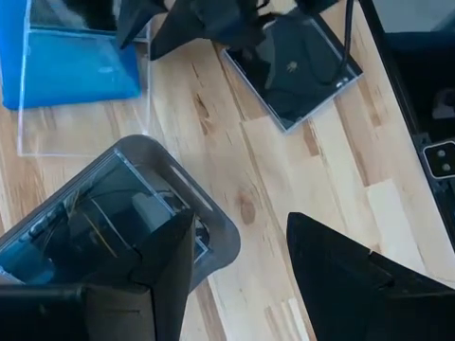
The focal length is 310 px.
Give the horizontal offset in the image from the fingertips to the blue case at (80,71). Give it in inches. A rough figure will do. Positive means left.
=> 6
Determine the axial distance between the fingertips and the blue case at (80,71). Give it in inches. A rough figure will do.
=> 10
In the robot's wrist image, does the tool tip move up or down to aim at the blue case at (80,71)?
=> up
